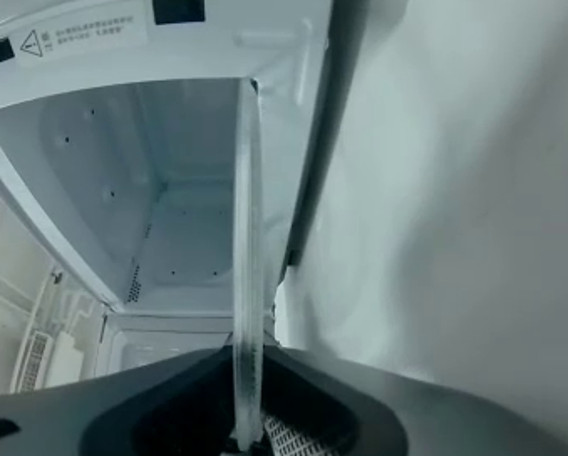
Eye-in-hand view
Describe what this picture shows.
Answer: A gripper holds a clear plate edge-on in front of an open, empty white appliance that looks like a microwave, with a pale blank surface to the right.
Camera-to-pixel (x=302, y=364) range (inches)? Answer in JSON.
Answer: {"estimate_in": 3.5}
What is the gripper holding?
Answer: A clear plate, seen edge-on
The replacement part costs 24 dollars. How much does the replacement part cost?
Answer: The replacement part costs 24 dollars.
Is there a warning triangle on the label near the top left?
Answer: Yes, the label has a warning triangle on it.
hey which is further back, pixel (x=84, y=24) or the white microwave at pixel (x=138, y=183)
Answer in JSON.
Answer: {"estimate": "white microwave at pixel (x=138, y=183)"}
what is distance of pixel (x=337, y=145) to the camera
Give it in inches. Answer in JSON.
Answer: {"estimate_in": 6.2}
If I'm looking through this camera, how far away is pixel (x=144, y=134) (inches)? Answer in JSON.
Answer: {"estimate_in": 14.4}
